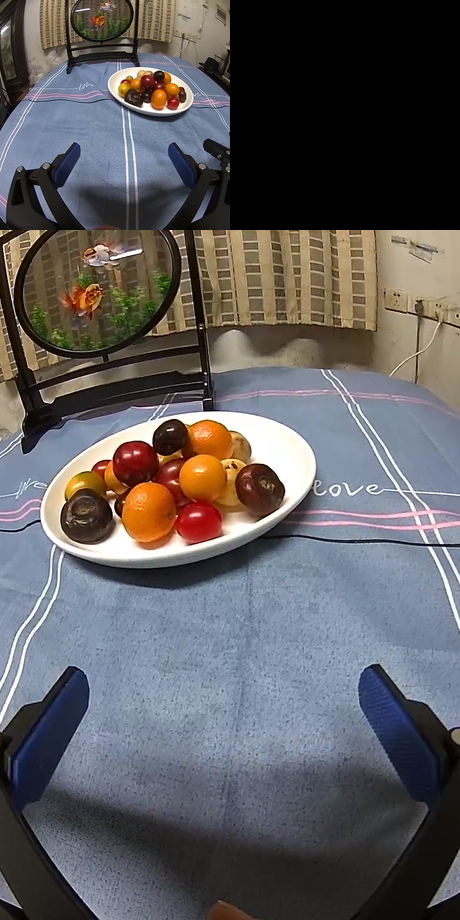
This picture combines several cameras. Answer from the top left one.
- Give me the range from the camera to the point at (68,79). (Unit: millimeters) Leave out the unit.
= 399
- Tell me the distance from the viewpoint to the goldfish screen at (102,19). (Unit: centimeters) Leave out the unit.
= 36.2
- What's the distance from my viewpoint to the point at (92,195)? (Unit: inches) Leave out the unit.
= 5.1
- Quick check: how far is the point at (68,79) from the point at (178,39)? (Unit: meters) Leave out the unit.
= 1.243
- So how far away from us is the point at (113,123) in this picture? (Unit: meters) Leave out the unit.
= 0.234
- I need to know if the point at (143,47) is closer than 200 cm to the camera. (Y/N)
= Y
